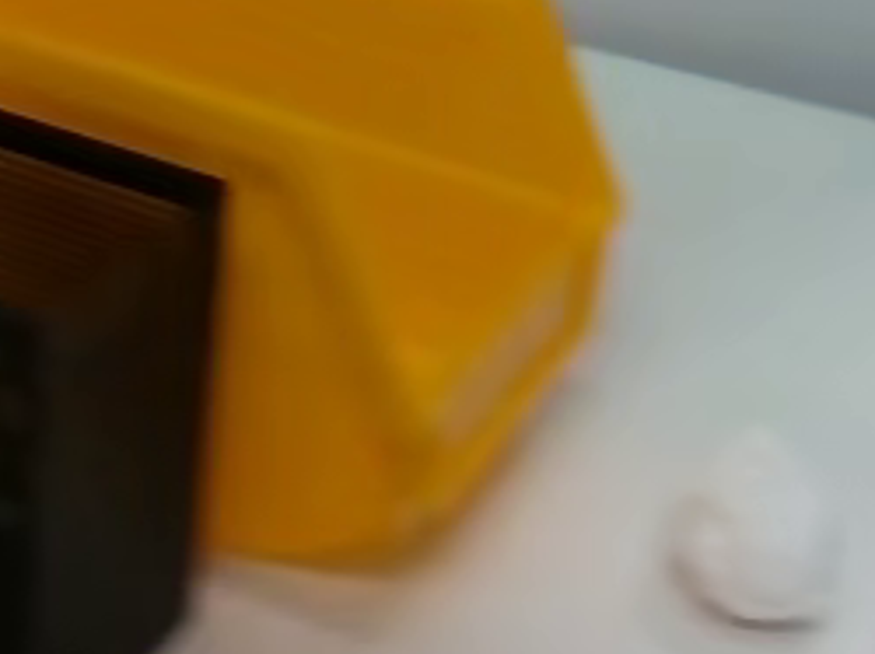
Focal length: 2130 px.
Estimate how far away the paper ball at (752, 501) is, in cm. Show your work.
True size ≈ 4.8 cm
Edge pixels: (752, 431), (752, 627)
Apparent size = 627 - 431 = 196 px
Distance = focal length × true size / apparent size = 2130 × 4.8 / 196 = 52.2 cm
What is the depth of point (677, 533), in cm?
53.5
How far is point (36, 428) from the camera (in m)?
0.389
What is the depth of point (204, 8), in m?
0.601
